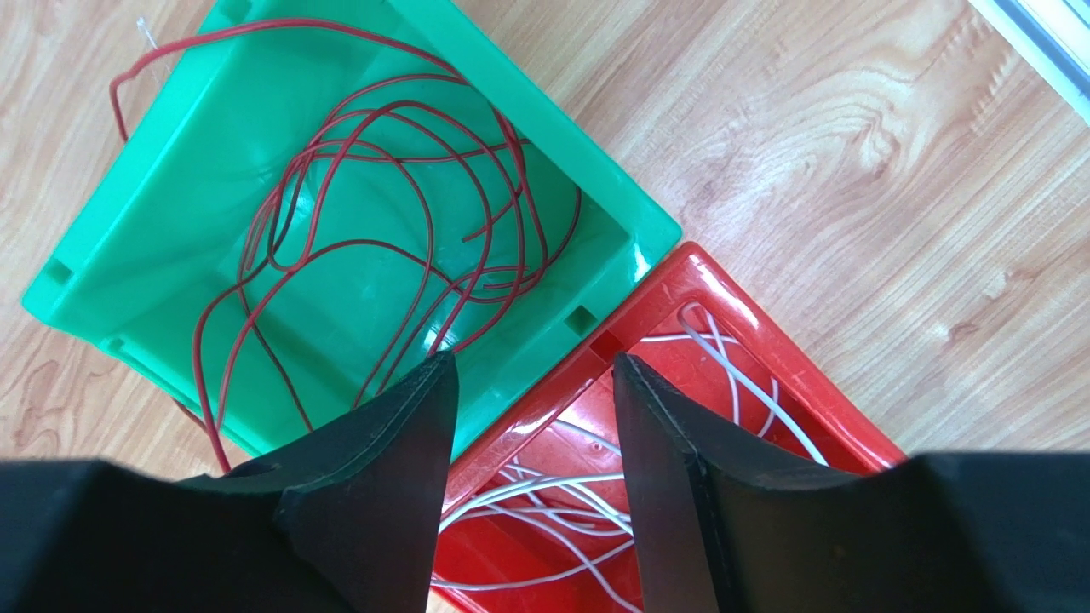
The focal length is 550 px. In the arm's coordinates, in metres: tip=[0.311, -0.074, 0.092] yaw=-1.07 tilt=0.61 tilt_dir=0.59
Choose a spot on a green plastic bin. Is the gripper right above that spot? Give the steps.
Green plastic bin: pixel (138, 269)
Spot straight below the gripper: (537, 359)
Offset right in the image ≈ -0.128 m
Offset up in the image ≈ 0.024 m
Image right, in the arm's axes = (cos(yaw), sin(yaw)) = (cos(-1.07), sin(-1.07)) = (0.480, -0.877)
Image up, in the arm's axes = (-sin(yaw), cos(yaw)) = (0.877, 0.480)
Move = offset right × image right + offset up × image up = -0.128 × (0.480, -0.877) + 0.024 × (0.877, 0.480) = (-0.040, 0.124) m
Goal = tip + move = (0.311, -0.074) + (-0.040, 0.124) = (0.271, 0.050) m
Length of the move = √((-0.040)² + 0.124²) = 0.130 m
Lined up (within 0.02 m)? 0.130 ≥ 0.02, so no
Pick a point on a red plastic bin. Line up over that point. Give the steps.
Red plastic bin: pixel (494, 550)
Spot straight below the gripper: (537, 359)
Offset right in the image ≈ -0.026 m
Offset up in the image ≈ -0.118 m
Image right, in the arm's axes = (cos(yaw), sin(yaw)) = (cos(-1.07), sin(-1.07)) = (0.480, -0.877)
Image up, in the arm's axes = (-sin(yaw), cos(yaw)) = (0.877, 0.480)
Move = offset right × image right + offset up × image up = -0.026 × (0.480, -0.877) + (-0.118) × (0.877, 0.480) = (-0.116, -0.034) m
Goal = tip + move = (0.311, -0.074) + (-0.116, -0.034) = (0.195, -0.108) m
Length of the move = √((-0.116)² + (-0.034)²) = 0.121 m
Already lined up (within 0.02 m)? 0.121 ≥ 0.02, so no
